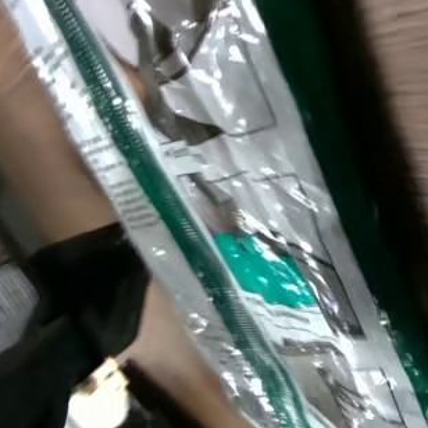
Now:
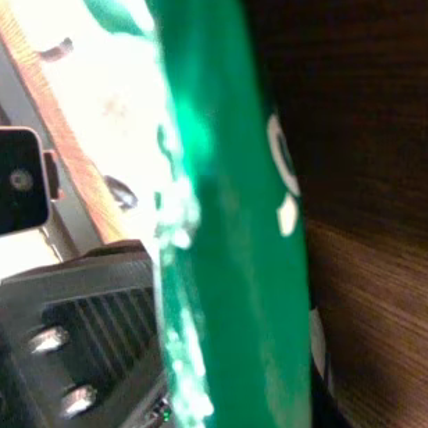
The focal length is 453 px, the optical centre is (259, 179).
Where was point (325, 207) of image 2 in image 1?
hidden
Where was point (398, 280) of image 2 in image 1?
hidden
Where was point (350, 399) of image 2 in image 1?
on the gripper
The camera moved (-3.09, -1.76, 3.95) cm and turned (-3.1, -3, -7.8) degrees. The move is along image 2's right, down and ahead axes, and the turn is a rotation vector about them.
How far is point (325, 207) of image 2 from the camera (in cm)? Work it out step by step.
Match in image 1: hidden, so can't triangulate
Depth by eye ~ 10.9 cm
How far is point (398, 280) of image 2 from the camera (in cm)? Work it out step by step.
Match in image 1: hidden, so can't triangulate
Depth by eye ~ 10.0 cm
